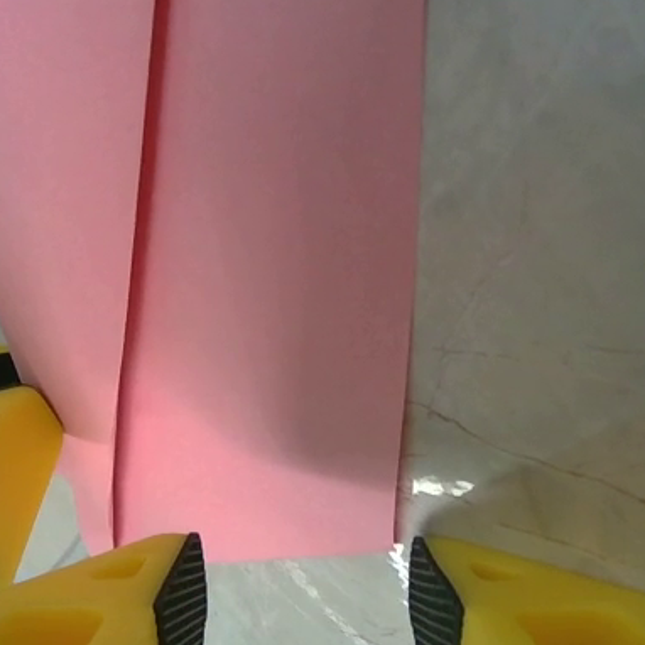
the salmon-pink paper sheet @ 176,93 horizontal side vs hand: Left
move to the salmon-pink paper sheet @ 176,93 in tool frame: Left: 0.6 inches, up: 2.4 inches and forward: 0.5 inches
